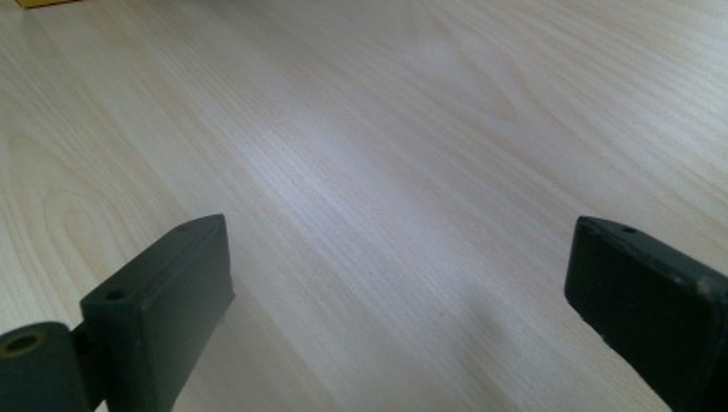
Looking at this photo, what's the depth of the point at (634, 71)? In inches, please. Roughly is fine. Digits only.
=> 7
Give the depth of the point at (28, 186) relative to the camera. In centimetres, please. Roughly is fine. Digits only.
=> 15
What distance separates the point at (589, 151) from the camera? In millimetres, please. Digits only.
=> 159
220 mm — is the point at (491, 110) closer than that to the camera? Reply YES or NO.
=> YES.
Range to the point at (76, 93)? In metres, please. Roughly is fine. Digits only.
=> 0.17
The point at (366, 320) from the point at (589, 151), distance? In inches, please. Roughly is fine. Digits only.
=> 5
